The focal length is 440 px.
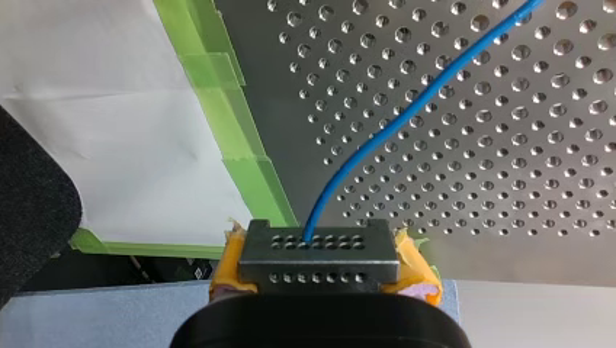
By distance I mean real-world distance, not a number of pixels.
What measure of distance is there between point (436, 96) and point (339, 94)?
6.2 centimetres

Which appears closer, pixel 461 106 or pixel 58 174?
pixel 461 106

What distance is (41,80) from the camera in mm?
374

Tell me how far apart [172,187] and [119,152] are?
0.185 feet

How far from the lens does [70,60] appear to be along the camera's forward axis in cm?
34.3

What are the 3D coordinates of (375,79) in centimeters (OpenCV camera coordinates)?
(4.1, -6.7, 27.4)

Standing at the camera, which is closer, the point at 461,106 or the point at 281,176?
the point at 461,106

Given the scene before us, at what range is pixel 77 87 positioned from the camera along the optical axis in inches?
14.33

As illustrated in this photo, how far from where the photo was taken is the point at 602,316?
1.337ft

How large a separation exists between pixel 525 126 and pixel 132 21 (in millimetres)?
263

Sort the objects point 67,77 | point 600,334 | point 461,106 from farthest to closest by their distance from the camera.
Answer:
point 600,334
point 67,77
point 461,106

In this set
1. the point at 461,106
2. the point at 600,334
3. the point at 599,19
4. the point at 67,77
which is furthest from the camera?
the point at 600,334

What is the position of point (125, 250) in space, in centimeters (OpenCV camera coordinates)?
(-22.6, 7.8, 53.9)

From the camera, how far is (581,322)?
422 mm

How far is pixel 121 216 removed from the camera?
48.7cm

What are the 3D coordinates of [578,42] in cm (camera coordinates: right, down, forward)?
(14.0, -7.5, 22.8)

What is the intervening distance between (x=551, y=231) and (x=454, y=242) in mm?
72

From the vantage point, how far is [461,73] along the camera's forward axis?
26.1 cm

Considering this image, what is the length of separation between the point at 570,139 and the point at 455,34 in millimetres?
101

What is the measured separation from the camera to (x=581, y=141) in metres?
0.268

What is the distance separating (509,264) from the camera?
14.43 inches

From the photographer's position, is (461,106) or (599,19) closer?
(599,19)

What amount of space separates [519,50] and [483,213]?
0.134 meters
